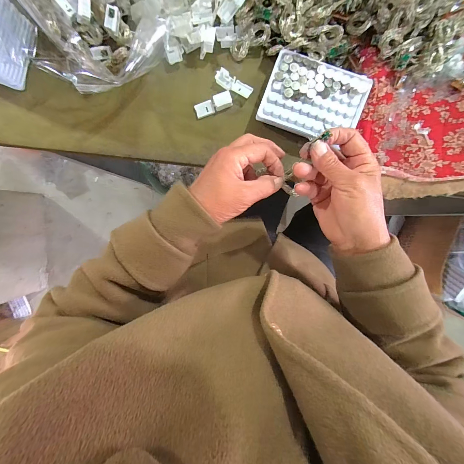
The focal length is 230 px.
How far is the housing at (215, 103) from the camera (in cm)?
32.9
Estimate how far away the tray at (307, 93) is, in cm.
30.5
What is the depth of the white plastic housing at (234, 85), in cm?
32.5
